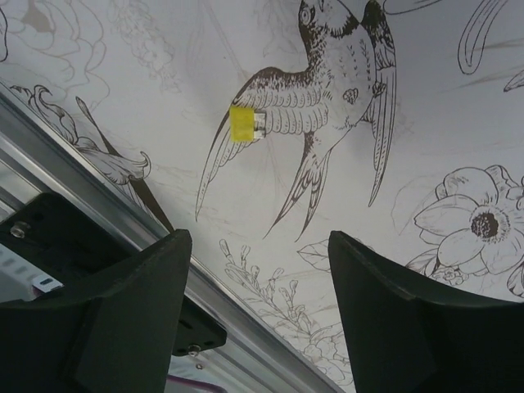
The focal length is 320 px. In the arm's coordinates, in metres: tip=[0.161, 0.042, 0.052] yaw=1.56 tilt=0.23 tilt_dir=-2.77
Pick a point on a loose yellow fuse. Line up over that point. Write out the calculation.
Loose yellow fuse: at (246, 124)
Going straight down, the gripper lands at: (259, 174)
Gap right in the picture ~ -0.006 m
Gap up in the picture ~ 0.034 m
Picture right, in the arm's axes = (cos(yaw), sin(yaw)) = (cos(1.56), sin(1.56)) = (0.011, 1.000)
Picture up, in the arm's axes = (-sin(yaw), cos(yaw)) = (-1.000, 0.011)
Move = gap right * picture right + gap up * picture up = -0.006 * (0.011, 1.000) + 0.034 * (-1.000, 0.011) = (-0.034, -0.006) m
Goal = tip + move = (0.161, 0.042) + (-0.034, -0.006) = (0.127, 0.036) m
Length of the move = sqrt((-0.034)**2 + (-0.006)**2) = 0.035 m
Lined up before moving (within 0.02 m)? 0.035 >= 0.02, so no
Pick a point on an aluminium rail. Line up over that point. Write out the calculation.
Aluminium rail: at (74, 175)
Going straight down, the gripper lands at: (259, 174)
Gap right in the picture ~ -0.121 m
Gap up in the picture ~ -0.008 m
Picture right, in the arm's axes = (cos(yaw), sin(yaw)) = (cos(1.56), sin(1.56)) = (0.011, 1.000)
Picture up, in the arm's axes = (-sin(yaw), cos(yaw)) = (-1.000, 0.011)
Move = gap right * picture right + gap up * picture up = -0.121 * (0.011, 1.000) + (-0.008) * (-1.000, 0.011) = (0.007, -0.121) m
Goal = tip + move = (0.161, 0.042) + (0.007, -0.121) = (0.168, -0.079) m
Length of the move = sqrt(0.007**2 + (-0.121)**2) = 0.121 m
Lined up before moving (within 0.02 m)? 0.121 >= 0.02, so no
